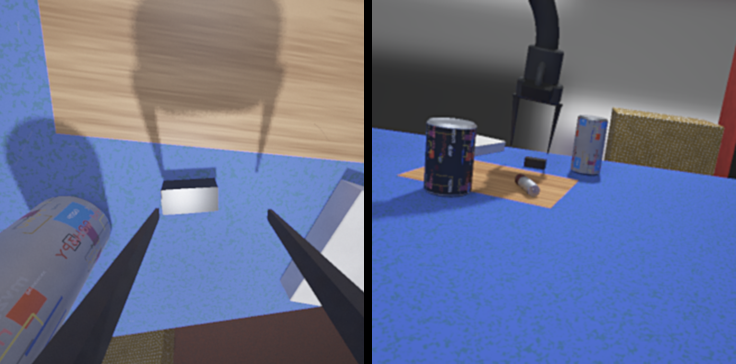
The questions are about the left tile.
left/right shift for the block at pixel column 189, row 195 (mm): 18 to the left
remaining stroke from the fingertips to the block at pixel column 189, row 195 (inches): 0.6
